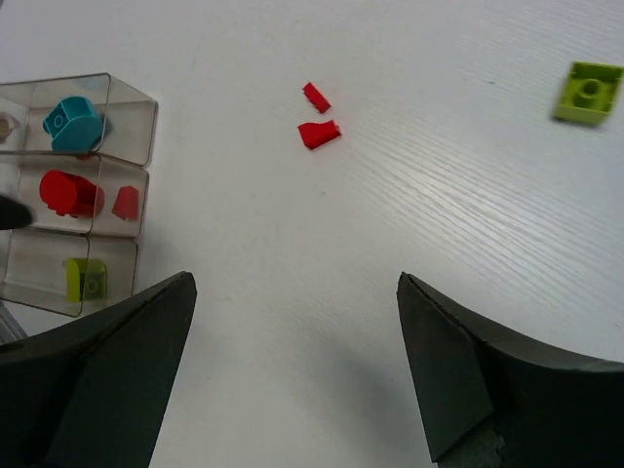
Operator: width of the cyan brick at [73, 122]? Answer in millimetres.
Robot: 62 millimetres
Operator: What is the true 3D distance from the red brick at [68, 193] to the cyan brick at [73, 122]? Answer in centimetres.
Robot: That's roughly 7.6 centimetres.
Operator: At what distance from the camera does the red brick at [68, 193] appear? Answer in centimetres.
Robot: About 40.9 centimetres from the camera.
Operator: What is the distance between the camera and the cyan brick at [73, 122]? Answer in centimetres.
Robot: 40.3 centimetres from the camera.
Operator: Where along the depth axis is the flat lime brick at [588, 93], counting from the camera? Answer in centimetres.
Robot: It's about 25.7 centimetres away.
